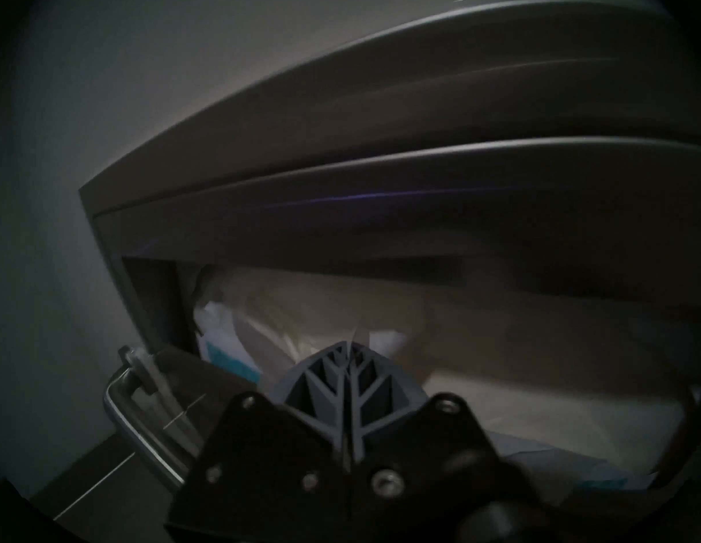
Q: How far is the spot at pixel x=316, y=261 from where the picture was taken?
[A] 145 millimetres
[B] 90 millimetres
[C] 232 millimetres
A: B
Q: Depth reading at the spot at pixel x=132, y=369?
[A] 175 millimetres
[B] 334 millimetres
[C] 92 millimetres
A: B
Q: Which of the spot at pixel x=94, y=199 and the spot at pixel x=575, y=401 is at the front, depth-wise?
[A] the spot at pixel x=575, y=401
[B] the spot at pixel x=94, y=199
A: A
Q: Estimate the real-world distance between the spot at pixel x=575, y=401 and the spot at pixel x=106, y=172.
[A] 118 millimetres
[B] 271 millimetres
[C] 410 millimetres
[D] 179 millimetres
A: B
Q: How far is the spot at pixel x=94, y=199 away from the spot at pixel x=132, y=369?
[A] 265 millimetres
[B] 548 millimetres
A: A
